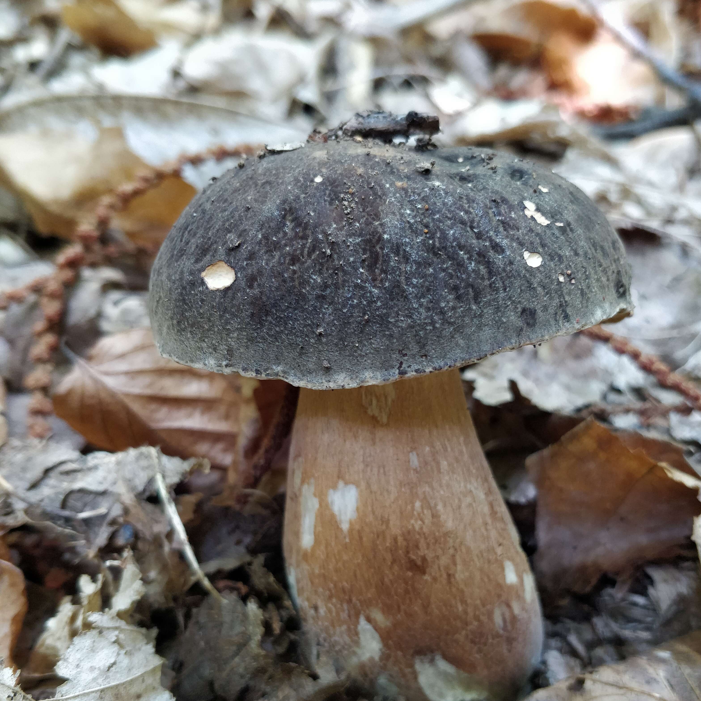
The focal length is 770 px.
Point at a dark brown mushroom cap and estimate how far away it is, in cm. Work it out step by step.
Position in the image: (381, 264)
Endpoints: (151, 281), (620, 244)
Apparent size = sqrt((620 - 151)^2 + (281 - 244)^2) = 470 px
Actual size ≈ 7.6 cm
Depth = focal length * actual size / apparent size = 770 * 7.6 / 470 = 12.5 cm
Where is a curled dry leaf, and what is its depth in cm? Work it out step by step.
Position in the image: (151, 401)
Endpoints: (64, 379), (237, 424)
Apparent size = sqrt((237 - 64)^2 + (424 - 379)^2) = 179 px
Actual size ≈ 4.4 cm
Depth = focal length * actual size / apparent size = 770 * 4.4 / 179 = 18.9 cm
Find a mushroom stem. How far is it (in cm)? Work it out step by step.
Position in the image: (408, 543)
Endpoints: (346, 391), (470, 700)
Apparent size = sqrt((470 - 346)^2 + (700 - 391)^2) = 333 px
Actual size ≈ 6.7 cm
Depth = focal length * actual size / apparent size = 770 * 6.7 / 333 = 15.5 cm
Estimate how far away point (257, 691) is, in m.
0.148
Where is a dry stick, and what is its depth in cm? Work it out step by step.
Position in the image: (180, 529)
Endpoints: (151, 450), (219, 598)
Apparent size = sqrt((219 - 151)^2 + (598 - 450)^2) = 163 px
Actual size ≈ 3.4 cm
Depth = focal length * actual size / apparent size = 770 * 3.4 / 163 = 16.1 cm
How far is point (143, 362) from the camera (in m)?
0.190
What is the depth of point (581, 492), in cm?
18.0
